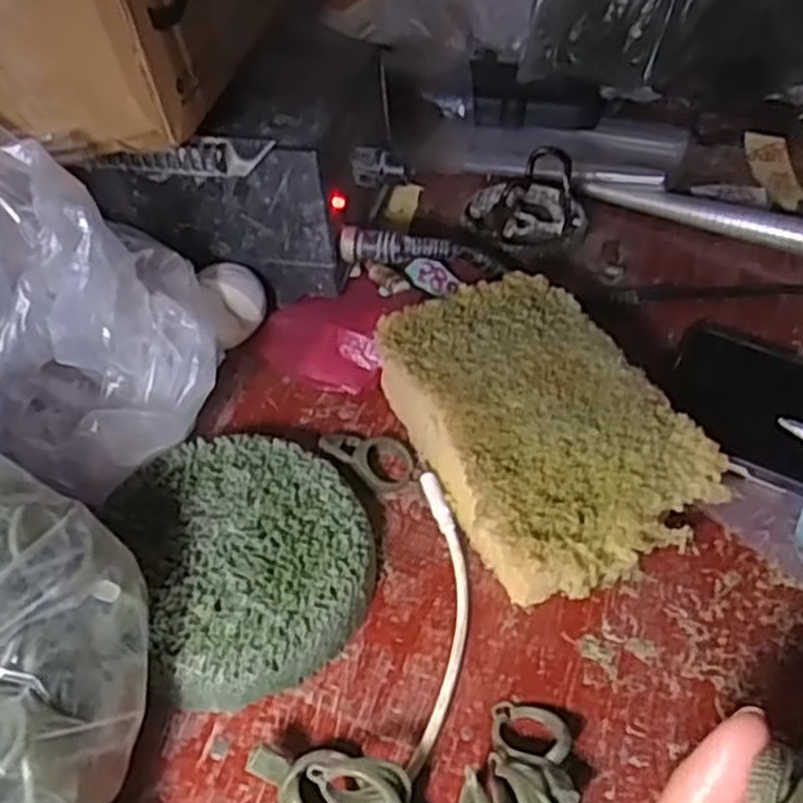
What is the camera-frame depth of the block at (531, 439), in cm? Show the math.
Edge pixels: (457, 288), (629, 579)
Actual size across the view ≈ 13.8 cm
Size in the image = √((629 − 457)² + (579 − 288)²) = 338 px
Focal length ≈ 820 px
Distance = focal length × actual size / size in the image = 820 × 13.8 / 338 = 33.5 cm
